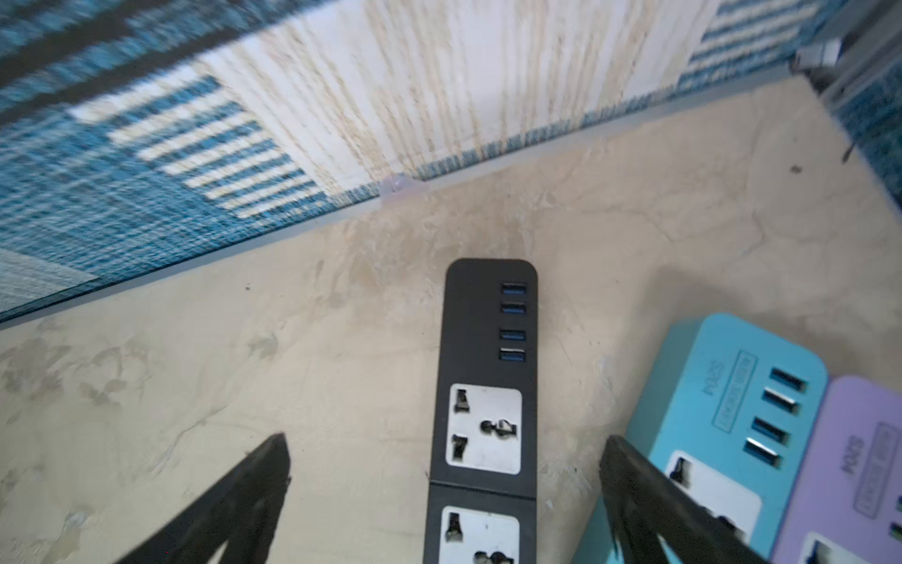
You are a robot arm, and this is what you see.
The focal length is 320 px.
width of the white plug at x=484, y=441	3.6cm
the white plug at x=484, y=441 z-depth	15.1cm
